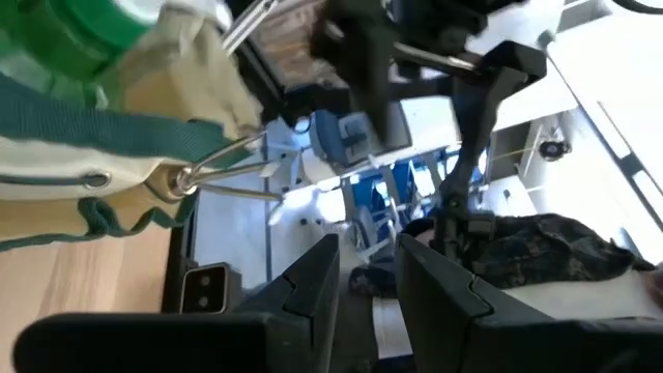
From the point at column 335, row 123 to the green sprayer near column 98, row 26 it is 2.79 metres.
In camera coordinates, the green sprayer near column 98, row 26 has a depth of 0.13 metres.
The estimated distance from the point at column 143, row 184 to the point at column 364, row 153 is 2.79 metres.
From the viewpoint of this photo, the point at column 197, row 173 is 0.17 metres away.
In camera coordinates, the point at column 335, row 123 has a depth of 2.87 metres.
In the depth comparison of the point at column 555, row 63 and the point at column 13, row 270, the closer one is the point at column 13, row 270.
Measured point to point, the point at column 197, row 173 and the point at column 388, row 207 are 3.48 metres apart.
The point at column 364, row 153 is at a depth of 2.91 metres.
